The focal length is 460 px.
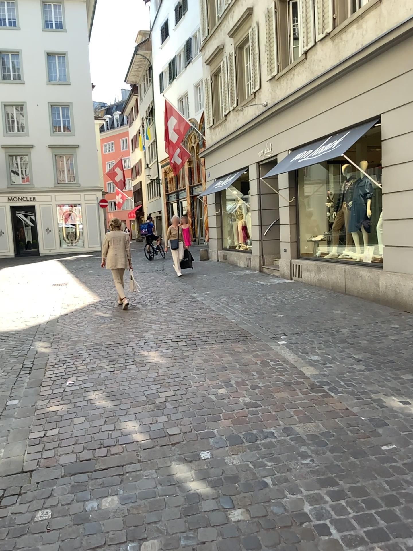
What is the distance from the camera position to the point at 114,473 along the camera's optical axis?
2.82 m

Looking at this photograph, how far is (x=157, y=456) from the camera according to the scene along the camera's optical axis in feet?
9.77

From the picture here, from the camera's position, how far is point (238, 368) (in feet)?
15.1

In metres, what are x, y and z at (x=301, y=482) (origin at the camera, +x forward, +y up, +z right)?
(2.61, -1.18, 0.53)

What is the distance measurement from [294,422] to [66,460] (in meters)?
1.61

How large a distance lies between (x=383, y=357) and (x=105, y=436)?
3.00 meters

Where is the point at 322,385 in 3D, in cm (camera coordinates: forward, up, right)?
(409, -99, 103)

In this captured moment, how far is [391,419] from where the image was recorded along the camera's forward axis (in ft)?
11.1

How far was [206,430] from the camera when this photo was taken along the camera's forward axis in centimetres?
329

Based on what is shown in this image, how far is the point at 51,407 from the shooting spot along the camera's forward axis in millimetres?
3879

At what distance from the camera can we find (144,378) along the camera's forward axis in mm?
4387

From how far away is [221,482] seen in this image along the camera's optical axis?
265 centimetres

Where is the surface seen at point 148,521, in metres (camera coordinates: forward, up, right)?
(2.35, -1.26, -0.30)

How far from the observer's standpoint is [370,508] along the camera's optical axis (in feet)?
7.75
